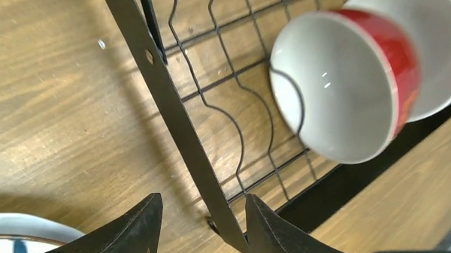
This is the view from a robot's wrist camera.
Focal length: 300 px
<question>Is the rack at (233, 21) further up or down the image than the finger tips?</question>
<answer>The rack at (233, 21) is further up in the image.</answer>
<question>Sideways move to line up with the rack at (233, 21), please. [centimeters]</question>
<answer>Estimate: 2.1cm to the right.</answer>
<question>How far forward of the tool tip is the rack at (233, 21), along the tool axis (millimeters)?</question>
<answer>About 177mm along the axis.</answer>
